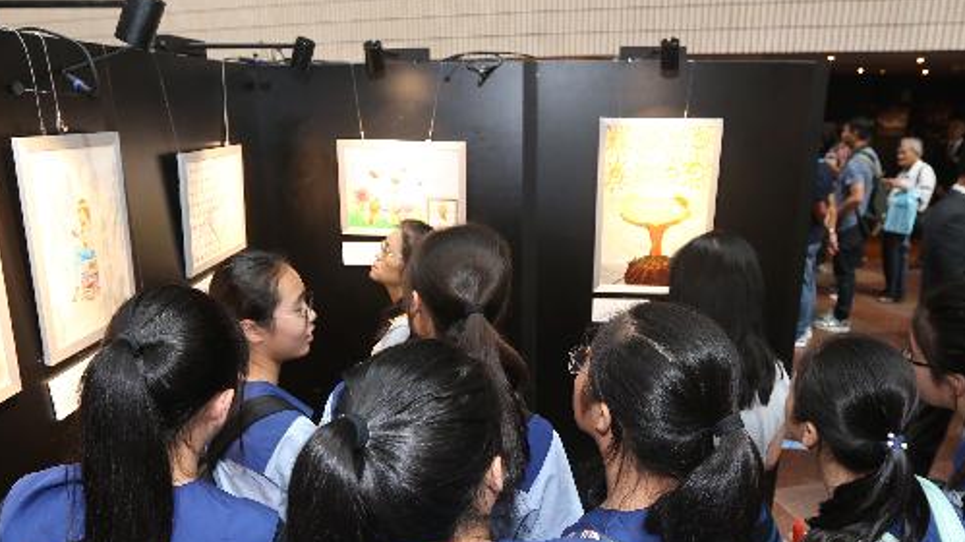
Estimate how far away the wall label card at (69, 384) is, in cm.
244.7
